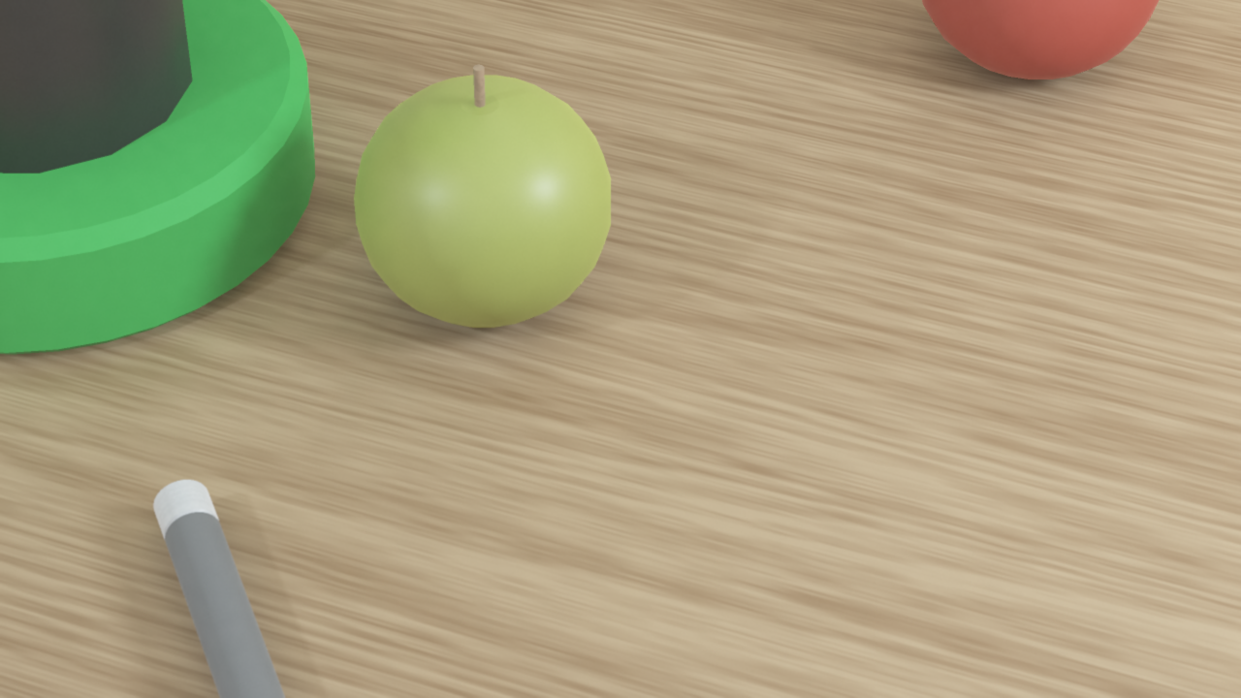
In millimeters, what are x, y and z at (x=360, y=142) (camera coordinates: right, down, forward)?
(-68, -54, 672)

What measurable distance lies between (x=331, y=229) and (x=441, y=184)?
0.074m

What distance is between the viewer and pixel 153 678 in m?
0.530

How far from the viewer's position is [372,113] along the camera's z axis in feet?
2.236

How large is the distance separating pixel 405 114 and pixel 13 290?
9.9 centimetres

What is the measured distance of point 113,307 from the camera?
0.600 m

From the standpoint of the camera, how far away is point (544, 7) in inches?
28.38

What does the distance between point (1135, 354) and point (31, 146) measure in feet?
0.871

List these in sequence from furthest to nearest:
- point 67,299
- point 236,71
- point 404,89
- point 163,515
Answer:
point 404,89 > point 236,71 > point 67,299 > point 163,515

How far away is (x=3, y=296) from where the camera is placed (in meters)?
0.590

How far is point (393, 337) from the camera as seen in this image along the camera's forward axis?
612 mm

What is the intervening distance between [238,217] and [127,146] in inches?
1.25

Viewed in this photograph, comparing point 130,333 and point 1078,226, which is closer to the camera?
point 130,333

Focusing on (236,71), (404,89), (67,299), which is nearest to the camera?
(67,299)

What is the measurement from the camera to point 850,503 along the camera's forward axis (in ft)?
1.870

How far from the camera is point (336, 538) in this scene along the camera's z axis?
1.840ft

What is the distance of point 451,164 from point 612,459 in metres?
0.076

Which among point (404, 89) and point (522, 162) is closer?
point (522, 162)

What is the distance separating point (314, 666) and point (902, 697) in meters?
0.122

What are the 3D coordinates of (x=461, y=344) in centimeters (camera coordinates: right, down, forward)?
(-3.8, -0.1, 61.0)

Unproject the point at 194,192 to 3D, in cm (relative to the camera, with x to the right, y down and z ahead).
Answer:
(-10.0, -3.7, 59.9)

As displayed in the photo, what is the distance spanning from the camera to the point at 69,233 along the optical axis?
58.6 centimetres
